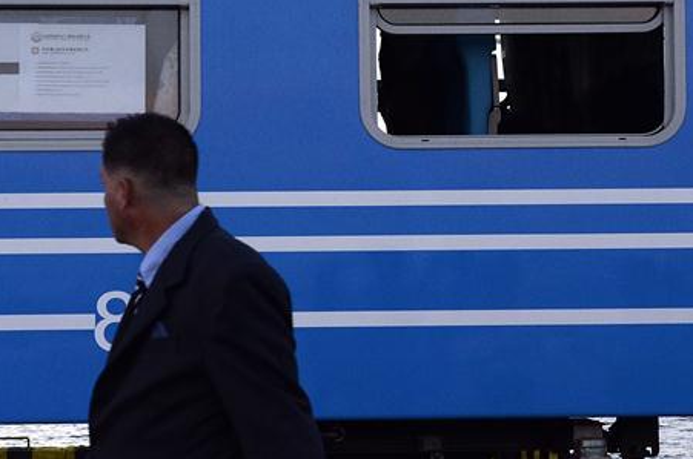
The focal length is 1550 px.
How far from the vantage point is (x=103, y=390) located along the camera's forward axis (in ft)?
10.1

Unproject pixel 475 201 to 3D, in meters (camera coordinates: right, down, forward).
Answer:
(0.40, -0.09, 4.91)

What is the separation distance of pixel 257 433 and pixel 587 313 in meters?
2.25

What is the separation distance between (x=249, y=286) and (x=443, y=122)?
2154 mm

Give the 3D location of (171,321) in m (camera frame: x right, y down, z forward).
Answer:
(-0.34, 0.18, 2.97)

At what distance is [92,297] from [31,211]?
0.33m

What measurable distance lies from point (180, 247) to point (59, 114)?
1.89 meters

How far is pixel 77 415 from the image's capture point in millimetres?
4693

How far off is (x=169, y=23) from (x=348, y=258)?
93cm

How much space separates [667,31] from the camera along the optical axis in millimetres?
5048

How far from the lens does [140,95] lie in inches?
191

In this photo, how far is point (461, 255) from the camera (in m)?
4.89

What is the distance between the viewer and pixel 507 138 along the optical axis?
4.95m

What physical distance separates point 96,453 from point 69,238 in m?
1.78

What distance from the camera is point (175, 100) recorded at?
4865mm

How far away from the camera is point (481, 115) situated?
5.00 m

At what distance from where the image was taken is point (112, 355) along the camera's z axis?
3.03 meters

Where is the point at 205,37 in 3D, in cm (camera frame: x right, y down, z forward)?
(-44, -60, 485)
